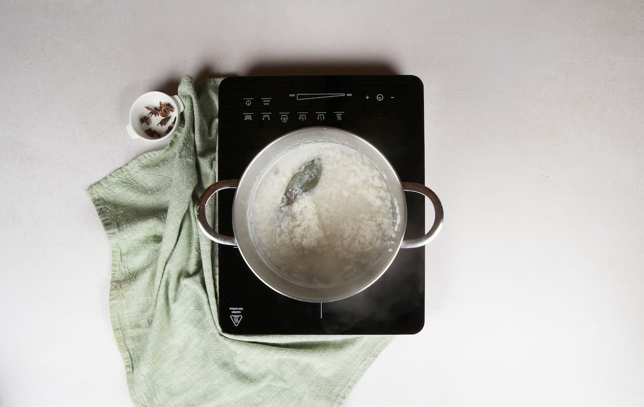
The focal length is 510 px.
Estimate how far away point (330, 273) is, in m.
0.648
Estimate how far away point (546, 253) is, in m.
0.773
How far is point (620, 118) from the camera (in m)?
0.774
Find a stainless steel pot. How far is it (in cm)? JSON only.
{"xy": [247, 202], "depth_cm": 64.1}
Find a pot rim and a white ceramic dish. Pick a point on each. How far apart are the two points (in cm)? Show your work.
Pot rim: at (324, 289), depth ≈ 62.8 cm
White ceramic dish: at (152, 118), depth ≈ 76.5 cm
Difference in the image plane ≈ 34.9 cm
Depth difference = 76.5 − 62.8 = 13.7 cm
Distance = √(difference in the image plane² + depth difference²) = √(34.9² + 13.7²) = 37.5 cm
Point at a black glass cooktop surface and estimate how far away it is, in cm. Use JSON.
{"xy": [361, 118], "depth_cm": 71.3}
